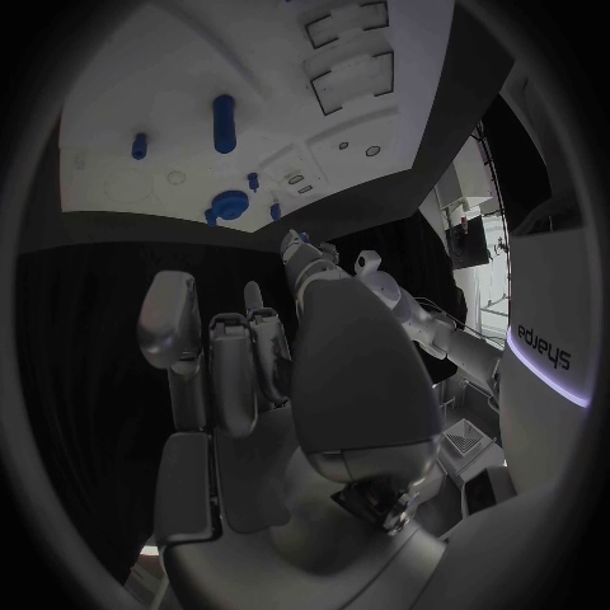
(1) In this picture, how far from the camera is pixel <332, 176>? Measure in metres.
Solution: 0.247m
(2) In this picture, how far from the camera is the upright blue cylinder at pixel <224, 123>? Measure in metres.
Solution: 0.086m
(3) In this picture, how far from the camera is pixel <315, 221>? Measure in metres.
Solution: 0.469m
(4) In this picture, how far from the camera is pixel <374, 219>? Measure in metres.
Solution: 0.545m
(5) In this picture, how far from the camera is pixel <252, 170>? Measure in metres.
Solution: 0.200m
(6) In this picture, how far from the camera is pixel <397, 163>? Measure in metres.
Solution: 0.228m
